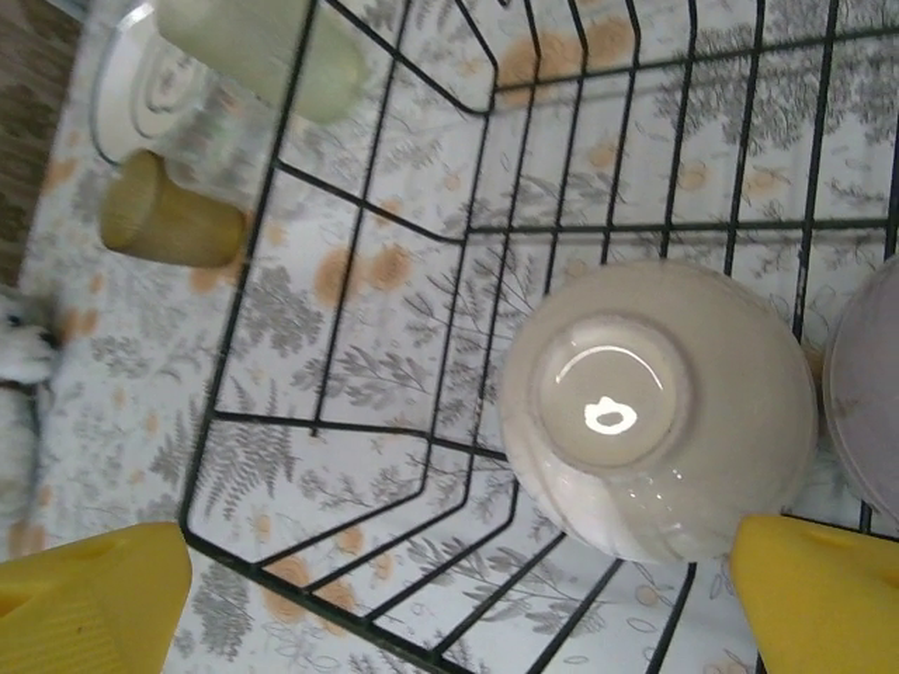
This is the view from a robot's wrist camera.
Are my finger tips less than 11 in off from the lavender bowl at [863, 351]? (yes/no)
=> yes
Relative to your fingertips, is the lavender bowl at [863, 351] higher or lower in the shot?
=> higher
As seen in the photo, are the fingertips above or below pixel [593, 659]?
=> above
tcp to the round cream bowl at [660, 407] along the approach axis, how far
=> 2.4 in
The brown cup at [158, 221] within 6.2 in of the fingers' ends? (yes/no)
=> no
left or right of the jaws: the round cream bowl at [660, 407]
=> right
